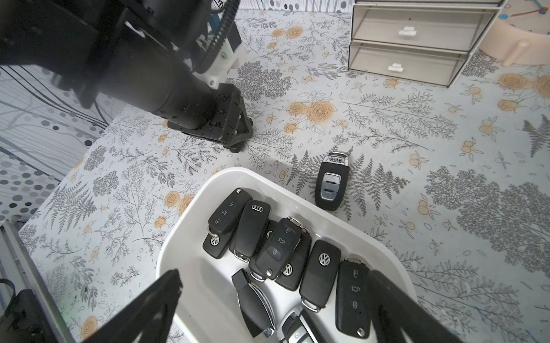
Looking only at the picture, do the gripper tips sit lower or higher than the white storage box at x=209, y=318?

higher

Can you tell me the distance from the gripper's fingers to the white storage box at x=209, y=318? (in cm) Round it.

17 cm

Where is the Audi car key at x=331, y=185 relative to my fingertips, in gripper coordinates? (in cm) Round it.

right by 8 cm, down by 4 cm, forward by 16 cm

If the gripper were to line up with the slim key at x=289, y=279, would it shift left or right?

right

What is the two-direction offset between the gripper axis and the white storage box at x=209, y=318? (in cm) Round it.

left by 7 cm, down by 14 cm

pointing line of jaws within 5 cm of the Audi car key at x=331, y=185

no

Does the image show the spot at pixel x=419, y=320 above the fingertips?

no

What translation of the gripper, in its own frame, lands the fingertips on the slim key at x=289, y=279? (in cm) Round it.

right by 2 cm, down by 12 cm, forward by 9 cm

